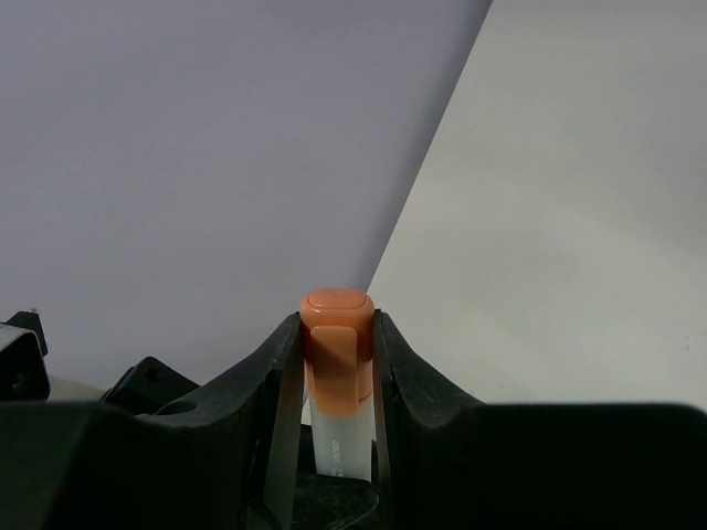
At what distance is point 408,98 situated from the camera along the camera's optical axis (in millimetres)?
556

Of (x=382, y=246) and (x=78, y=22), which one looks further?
(x=382, y=246)

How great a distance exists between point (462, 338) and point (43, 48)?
18.99 inches

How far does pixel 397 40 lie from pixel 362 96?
0.077 metres

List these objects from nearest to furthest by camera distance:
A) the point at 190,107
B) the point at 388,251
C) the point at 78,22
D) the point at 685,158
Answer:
the point at 685,158
the point at 78,22
the point at 190,107
the point at 388,251

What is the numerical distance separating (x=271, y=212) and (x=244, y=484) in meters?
0.499

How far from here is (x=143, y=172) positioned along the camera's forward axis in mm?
469

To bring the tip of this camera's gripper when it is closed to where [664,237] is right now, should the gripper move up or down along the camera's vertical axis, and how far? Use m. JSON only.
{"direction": "up", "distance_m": 0.041}

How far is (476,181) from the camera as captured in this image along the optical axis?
1.581 feet

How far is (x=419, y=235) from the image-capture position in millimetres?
545

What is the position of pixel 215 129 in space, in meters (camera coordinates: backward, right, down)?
(-0.481, -0.154, -0.153)

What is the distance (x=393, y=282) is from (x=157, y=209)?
0.971ft

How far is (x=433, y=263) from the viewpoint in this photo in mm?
511

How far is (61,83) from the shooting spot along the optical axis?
0.409m

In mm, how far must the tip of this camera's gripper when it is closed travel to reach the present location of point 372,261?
488

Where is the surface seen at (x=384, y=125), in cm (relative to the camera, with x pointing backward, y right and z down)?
(-55.8, 3.7, -18.3)

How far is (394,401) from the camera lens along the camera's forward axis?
0.079 m

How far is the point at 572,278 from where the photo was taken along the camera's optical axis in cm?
36.1

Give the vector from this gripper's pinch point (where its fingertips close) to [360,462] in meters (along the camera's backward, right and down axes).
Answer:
(-0.030, 0.007, 0.061)

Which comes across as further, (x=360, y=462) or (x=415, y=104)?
(x=415, y=104)

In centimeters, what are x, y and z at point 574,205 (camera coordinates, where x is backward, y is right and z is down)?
(-37.5, 19.0, -5.4)

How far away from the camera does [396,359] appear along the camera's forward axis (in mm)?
101

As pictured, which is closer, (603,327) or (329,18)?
(603,327)

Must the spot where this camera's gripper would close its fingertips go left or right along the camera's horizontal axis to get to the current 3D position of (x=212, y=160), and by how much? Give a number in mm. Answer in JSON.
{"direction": "left", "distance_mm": 157}

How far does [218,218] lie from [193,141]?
0.091 metres

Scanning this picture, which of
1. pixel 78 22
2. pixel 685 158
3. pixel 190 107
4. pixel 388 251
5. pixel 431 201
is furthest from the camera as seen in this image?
pixel 388 251

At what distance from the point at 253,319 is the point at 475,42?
457mm
